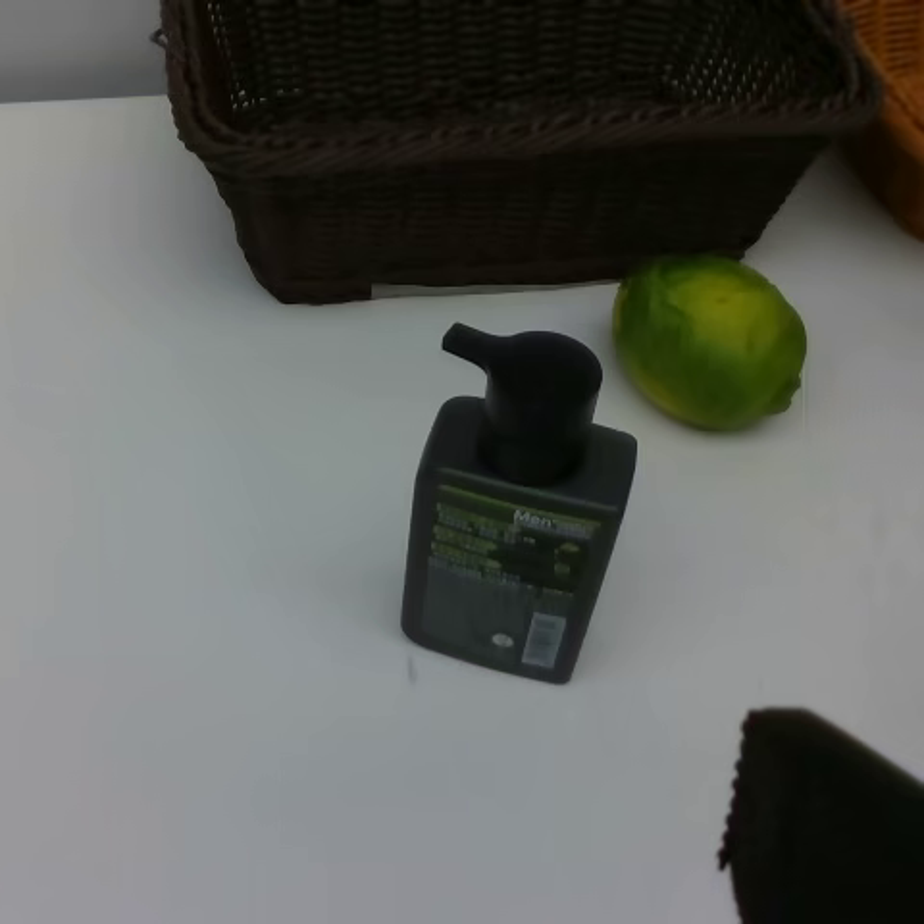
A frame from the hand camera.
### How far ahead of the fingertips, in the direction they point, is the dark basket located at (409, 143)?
About 36.8 cm

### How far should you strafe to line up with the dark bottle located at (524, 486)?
Right 5.9 cm

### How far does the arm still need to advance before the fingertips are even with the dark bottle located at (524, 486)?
About 21.4 cm

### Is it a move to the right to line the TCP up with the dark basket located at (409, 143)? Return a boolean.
True

